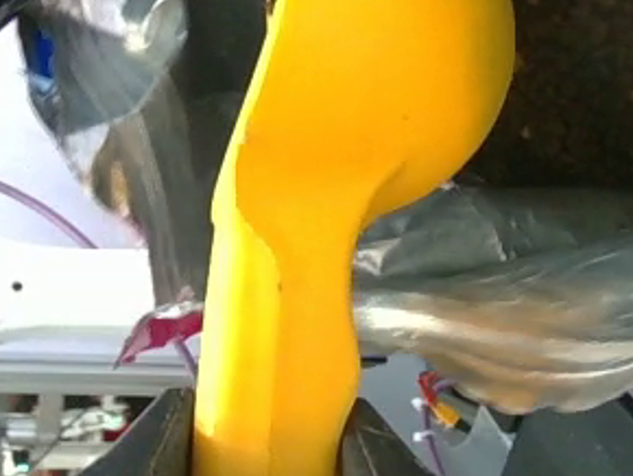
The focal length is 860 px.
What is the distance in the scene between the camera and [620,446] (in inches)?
17.27

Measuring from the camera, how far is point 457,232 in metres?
0.245

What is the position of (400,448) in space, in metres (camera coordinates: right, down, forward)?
(0.011, 0.027, 0.110)

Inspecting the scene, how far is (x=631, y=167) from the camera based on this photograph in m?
0.300

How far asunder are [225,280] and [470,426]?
1.644ft

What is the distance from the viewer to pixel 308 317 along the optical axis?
124 millimetres

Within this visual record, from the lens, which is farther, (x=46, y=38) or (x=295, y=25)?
(x=46, y=38)

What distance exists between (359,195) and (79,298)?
0.407 m

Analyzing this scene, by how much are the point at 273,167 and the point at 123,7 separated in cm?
9.2

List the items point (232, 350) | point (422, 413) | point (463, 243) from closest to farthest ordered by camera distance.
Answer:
1. point (232, 350)
2. point (463, 243)
3. point (422, 413)

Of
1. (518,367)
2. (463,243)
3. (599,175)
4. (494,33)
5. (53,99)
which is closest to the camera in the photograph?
(494,33)

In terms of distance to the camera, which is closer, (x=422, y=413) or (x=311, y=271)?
(x=311, y=271)

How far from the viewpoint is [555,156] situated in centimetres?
32.9

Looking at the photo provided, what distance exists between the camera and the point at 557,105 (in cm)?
32.6

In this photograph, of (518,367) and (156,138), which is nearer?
(518,367)

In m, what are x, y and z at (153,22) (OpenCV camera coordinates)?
(-0.038, -0.049, 0.200)

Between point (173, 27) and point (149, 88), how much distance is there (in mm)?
16

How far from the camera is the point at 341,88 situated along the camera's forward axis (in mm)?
131

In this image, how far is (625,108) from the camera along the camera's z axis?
300 millimetres

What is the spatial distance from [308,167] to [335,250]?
0.013m

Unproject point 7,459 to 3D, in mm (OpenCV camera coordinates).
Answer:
(-407, 291, 1098)

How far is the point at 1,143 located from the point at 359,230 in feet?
2.303

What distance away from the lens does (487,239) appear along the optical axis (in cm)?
24.6
